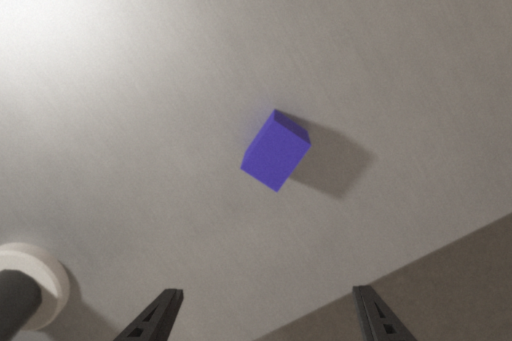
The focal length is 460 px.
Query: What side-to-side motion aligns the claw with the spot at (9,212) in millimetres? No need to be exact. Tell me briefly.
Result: Roughly 259 mm to the left for the spot at (9,212).
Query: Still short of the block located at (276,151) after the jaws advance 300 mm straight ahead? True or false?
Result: False
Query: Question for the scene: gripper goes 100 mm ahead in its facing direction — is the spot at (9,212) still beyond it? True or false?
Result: True
